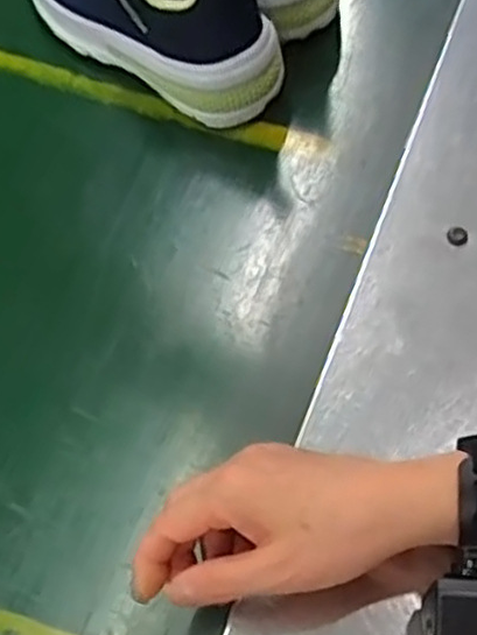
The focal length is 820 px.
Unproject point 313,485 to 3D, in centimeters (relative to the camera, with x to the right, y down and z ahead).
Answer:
(3.2, 7.2, 34.7)

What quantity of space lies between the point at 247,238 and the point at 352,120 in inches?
4.39

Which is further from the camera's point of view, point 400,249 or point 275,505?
point 400,249

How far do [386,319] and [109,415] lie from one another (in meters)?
0.166

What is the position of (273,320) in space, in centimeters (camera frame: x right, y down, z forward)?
(2.1, 0.3, 49.6)

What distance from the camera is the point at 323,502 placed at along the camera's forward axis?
34.0 cm

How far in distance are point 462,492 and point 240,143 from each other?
1.046 ft

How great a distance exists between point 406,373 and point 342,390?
3.6 centimetres

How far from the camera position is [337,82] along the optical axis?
2.002 feet

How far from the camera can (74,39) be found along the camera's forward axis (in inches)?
24.46

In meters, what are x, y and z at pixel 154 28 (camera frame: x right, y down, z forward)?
(-0.048, -0.174, 0.557)

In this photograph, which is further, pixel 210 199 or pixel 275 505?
pixel 210 199

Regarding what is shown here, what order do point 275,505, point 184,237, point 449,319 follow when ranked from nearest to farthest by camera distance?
point 275,505 < point 449,319 < point 184,237

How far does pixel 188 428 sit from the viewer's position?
1.535ft

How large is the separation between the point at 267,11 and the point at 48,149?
0.172m

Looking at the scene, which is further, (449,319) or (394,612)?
(449,319)

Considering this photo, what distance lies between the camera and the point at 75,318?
0.533 meters

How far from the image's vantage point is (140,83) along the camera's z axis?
609mm

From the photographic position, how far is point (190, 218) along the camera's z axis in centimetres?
55.6

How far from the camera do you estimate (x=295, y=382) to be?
1.559ft

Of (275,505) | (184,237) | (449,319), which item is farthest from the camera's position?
(184,237)

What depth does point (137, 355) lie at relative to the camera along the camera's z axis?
1.639 feet

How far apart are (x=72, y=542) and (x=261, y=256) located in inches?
8.06
